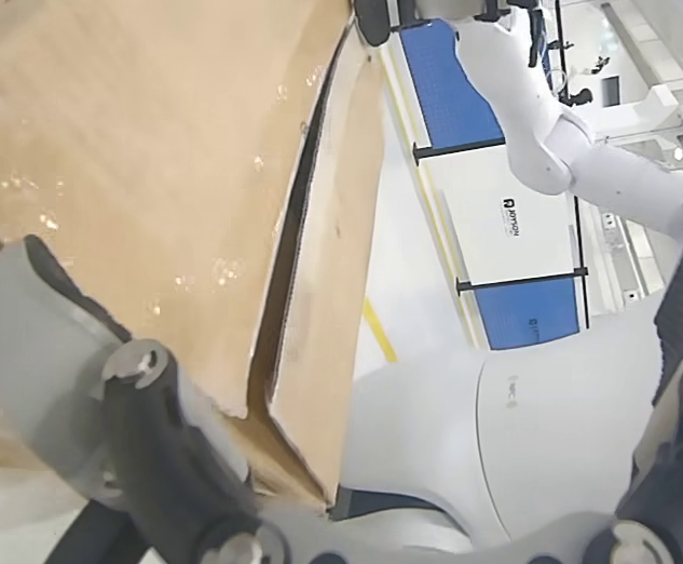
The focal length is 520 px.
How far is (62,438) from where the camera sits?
8.8 cm

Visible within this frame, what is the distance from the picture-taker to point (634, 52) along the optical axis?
5733 millimetres

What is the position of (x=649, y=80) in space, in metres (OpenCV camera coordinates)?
(3.869, -2.528, 5.738)

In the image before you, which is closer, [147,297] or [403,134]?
[147,297]

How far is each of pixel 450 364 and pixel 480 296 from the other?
3.665 meters

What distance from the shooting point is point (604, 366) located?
491 mm

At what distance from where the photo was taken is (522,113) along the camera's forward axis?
0.603 meters

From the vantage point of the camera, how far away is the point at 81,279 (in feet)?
0.442

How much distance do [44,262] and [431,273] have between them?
3656 millimetres

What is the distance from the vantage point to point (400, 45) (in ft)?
10.078

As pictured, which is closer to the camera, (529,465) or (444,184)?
(529,465)

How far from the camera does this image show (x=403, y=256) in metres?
3.166

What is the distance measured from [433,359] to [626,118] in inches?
253.59

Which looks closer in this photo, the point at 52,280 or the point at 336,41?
the point at 52,280

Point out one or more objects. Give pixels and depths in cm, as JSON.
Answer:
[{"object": "box", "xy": [105, 68], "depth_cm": 14.6}]

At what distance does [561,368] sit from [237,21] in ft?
1.510

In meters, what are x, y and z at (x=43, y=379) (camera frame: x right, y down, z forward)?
(-0.045, 0.014, 0.088)

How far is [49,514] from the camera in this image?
30.3 cm
